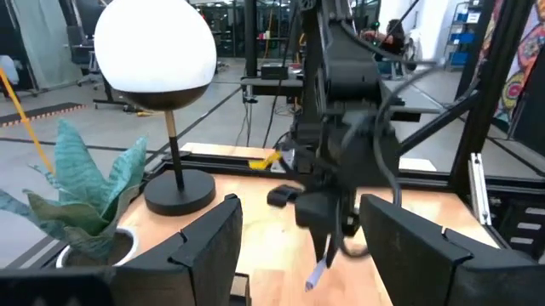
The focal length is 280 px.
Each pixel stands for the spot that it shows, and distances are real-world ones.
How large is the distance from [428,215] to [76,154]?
25.22 inches

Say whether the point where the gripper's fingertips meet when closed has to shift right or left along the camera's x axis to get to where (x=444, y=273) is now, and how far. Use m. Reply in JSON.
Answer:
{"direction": "right", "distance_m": 0.028}

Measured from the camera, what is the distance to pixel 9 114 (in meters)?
3.848

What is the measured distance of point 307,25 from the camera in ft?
1.685

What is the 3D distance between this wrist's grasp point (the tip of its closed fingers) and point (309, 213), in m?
0.209

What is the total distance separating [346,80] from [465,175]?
1.574 feet

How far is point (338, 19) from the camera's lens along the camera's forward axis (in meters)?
0.380

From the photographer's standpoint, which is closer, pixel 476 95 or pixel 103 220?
pixel 103 220

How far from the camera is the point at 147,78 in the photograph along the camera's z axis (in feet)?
1.422

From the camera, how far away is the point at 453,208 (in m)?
0.592

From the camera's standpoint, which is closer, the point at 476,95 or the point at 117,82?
the point at 117,82

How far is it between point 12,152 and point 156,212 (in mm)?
3327

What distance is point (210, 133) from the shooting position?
3253mm

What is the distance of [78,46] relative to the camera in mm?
4770

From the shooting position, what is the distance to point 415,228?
0.074 m

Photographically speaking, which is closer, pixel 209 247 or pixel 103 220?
pixel 209 247

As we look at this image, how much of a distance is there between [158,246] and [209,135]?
3.195m

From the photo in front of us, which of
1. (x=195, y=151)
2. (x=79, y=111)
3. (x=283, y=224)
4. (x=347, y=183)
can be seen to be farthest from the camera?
(x=79, y=111)

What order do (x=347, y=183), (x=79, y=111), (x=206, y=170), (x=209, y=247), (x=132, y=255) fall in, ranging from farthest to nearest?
(x=79, y=111)
(x=206, y=170)
(x=132, y=255)
(x=347, y=183)
(x=209, y=247)

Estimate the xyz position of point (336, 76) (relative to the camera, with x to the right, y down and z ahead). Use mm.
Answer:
(72, -93, 319)

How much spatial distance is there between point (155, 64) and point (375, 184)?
36.9 centimetres

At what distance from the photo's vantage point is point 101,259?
14.69 inches

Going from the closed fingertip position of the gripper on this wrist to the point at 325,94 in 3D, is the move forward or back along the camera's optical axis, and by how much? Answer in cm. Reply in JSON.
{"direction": "forward", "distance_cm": 21.9}

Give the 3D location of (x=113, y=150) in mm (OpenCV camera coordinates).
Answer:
(-1683, -60, 2862)

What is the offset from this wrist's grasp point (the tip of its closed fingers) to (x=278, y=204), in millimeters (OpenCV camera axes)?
(-5, 52, 295)

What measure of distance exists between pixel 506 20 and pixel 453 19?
5.238 meters

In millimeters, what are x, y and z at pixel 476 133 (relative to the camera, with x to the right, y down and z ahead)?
(429, -47, 580)
